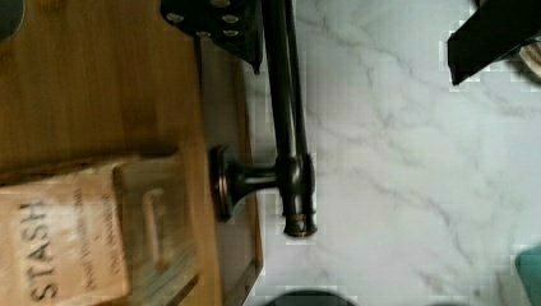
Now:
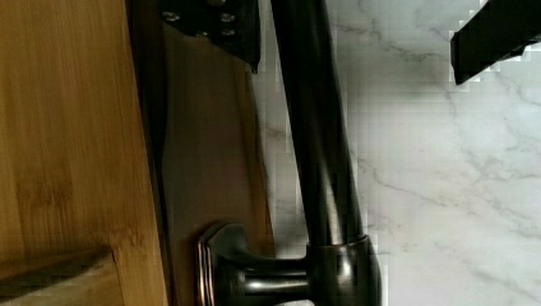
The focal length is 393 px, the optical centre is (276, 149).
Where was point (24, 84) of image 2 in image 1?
[126, 57]
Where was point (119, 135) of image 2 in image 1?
[184, 89]
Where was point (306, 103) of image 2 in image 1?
[280, 76]
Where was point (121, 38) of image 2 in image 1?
[186, 37]
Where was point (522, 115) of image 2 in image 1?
[411, 89]
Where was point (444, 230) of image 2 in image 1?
[360, 159]
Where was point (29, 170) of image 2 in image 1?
[129, 106]
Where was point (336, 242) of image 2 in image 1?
[293, 156]
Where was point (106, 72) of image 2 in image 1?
[177, 54]
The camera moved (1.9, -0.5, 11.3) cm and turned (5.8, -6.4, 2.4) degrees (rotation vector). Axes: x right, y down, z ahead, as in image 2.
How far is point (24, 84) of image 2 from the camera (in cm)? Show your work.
In image 1: (126, 57)
Lens distortion: small
Corrected for the turn = (126, 57) rotated by (-5.8, 6.4, -2.4) degrees = (174, 106)
Parallax in x = 174 - 24 = 150 px
Pixels from centre = 174 - 276 = -102 px
Depth = (focal length * move right - pixels from centre * move ahead) / parallax = (393 * 1.9 - (-102) * 11.3) / 150 = (746.7 - (-1152.6)) / 150 = 1899.3 / 150 = 12.7 cm
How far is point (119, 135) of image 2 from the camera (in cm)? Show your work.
In image 1: (184, 89)
Lens distortion: small
Corrected for the turn = (184, 89) rotated by (-5.8, 6.4, -2.4) degrees = (228, 133)
Parallax in x = 228 - 119 = 109 px
Pixels from centre = 228 - 276 = -48 px
Depth = (focal length * move right - pixels from centre * move ahead) / parallax = (393 * 1.9 - (-48) * 11.3) / 109 = (746.7 - (-542.4)) / 109 = 1289.1 / 109 = 11.8 cm
